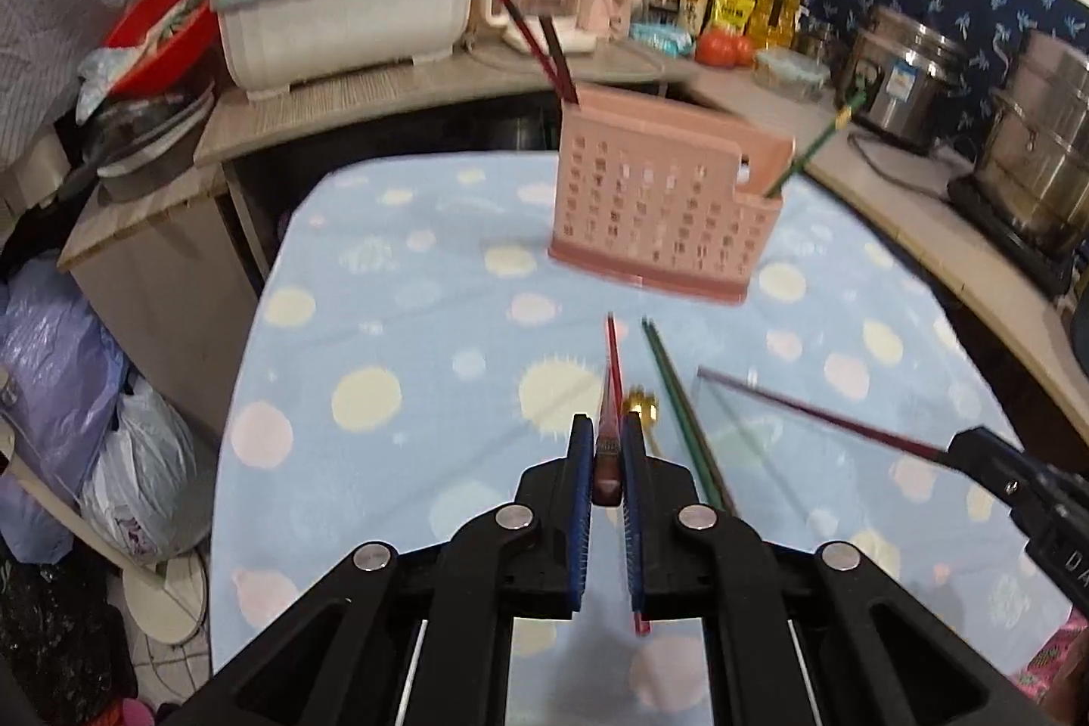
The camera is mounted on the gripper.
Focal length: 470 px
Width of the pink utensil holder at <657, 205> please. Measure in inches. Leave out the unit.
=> 7.0
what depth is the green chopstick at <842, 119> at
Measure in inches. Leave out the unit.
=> 12.9
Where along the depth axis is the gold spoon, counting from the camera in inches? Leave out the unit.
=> 12.2
